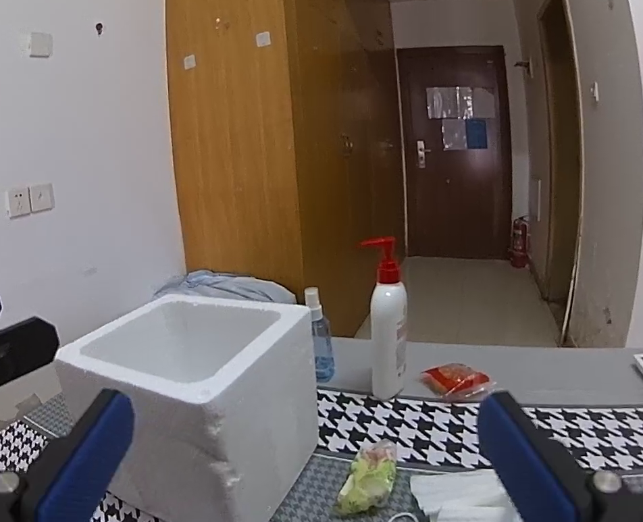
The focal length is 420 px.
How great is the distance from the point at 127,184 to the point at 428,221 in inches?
119.75

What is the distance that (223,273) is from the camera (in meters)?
1.801

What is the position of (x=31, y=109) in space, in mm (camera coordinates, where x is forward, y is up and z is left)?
(1030, 500, 927)

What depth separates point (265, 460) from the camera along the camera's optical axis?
0.999 ft

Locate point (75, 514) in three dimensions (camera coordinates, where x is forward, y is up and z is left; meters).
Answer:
(0.065, -0.054, 0.052)

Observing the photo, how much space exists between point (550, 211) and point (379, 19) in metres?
2.064

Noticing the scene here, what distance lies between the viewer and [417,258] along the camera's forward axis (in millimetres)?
4026

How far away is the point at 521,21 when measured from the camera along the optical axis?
2.904m

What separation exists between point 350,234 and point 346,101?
741 mm

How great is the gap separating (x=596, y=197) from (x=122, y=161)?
6.689ft

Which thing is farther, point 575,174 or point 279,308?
point 575,174

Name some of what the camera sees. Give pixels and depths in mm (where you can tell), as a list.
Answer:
- blue spray bottle (318, 337)
- red packet (455, 378): 491 mm
- red-pump lotion bottle (388, 331): 476 mm
- green-yellow packet (367, 479): 321 mm

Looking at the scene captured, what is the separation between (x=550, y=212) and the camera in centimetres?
257.7

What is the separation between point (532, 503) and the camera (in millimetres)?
72

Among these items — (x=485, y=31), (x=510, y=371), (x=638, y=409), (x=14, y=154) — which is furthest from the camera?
(x=485, y=31)

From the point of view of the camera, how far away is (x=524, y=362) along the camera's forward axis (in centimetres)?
54.8

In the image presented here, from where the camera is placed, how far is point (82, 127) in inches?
48.95

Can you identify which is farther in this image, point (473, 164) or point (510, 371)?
point (473, 164)
